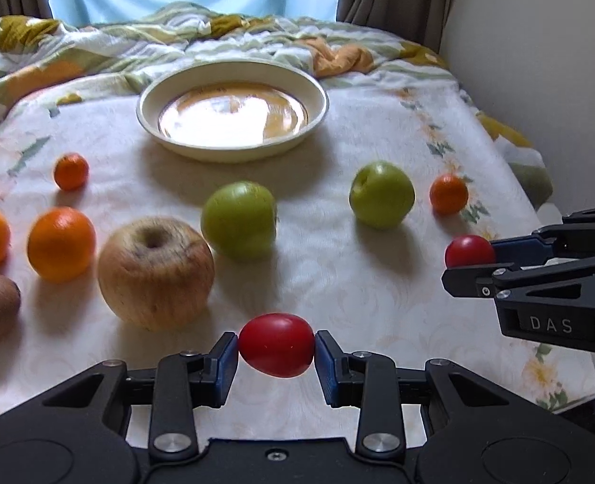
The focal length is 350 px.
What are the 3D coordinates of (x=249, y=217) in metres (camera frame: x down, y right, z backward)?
(-0.016, -0.031, -0.227)

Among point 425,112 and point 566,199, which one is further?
point 566,199

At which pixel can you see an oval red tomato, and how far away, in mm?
[275, 345], 130 mm

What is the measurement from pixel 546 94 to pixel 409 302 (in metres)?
0.89

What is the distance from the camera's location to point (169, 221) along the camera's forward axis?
0.681ft

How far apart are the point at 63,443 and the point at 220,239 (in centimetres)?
18.5

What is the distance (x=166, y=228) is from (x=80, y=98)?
27.72 inches

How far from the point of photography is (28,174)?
29.2 centimetres

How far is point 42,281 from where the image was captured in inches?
8.74

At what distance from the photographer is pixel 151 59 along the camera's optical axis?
2.605ft

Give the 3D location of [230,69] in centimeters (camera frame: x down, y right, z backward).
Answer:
(-21.7, -8.0, -40.1)

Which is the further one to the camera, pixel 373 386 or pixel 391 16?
pixel 391 16

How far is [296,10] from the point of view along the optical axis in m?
1.35

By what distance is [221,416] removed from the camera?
7.20 inches

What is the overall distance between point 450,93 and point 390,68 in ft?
1.78

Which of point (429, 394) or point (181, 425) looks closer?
point (181, 425)

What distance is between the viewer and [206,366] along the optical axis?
0.10 metres

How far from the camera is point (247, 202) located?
229 millimetres
